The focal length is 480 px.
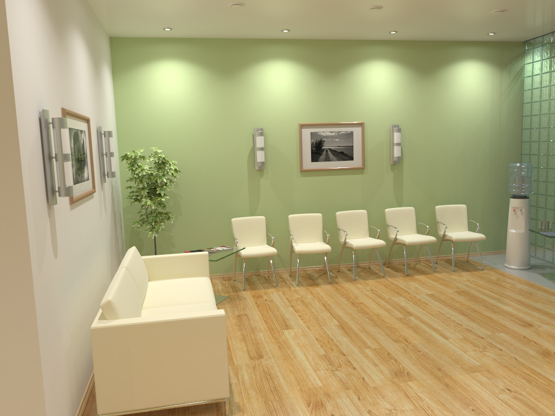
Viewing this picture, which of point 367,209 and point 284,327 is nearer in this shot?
point 284,327

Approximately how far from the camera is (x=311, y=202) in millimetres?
7107

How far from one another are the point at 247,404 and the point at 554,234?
4.79 metres

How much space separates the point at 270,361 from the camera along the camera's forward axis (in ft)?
13.8

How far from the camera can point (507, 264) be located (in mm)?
6980

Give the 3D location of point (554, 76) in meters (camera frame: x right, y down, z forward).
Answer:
(3.97, -1.89, 6.90)

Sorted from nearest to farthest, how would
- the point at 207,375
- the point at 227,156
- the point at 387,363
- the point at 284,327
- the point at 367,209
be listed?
the point at 207,375 < the point at 387,363 < the point at 284,327 < the point at 227,156 < the point at 367,209

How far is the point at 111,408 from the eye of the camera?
317 cm

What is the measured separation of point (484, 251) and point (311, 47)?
13.9 feet

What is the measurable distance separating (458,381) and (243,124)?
438 cm

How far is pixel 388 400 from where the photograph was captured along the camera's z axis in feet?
11.4

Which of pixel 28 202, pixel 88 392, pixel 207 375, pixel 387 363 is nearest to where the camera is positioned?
pixel 28 202

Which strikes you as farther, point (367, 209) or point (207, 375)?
point (367, 209)

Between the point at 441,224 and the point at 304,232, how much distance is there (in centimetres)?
215

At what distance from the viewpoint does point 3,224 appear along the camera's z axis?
2515 millimetres

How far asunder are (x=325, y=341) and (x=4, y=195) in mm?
3096

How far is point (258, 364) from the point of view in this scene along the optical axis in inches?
162

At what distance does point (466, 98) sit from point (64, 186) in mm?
6331

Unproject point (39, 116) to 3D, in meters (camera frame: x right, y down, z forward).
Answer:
(-1.42, -0.55, 2.87)

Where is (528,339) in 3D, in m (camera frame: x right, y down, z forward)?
(2.33, 1.22, 4.47)

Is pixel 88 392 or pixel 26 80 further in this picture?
pixel 88 392

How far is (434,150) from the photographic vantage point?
24.3ft

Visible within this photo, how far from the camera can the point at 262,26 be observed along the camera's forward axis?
6.00m
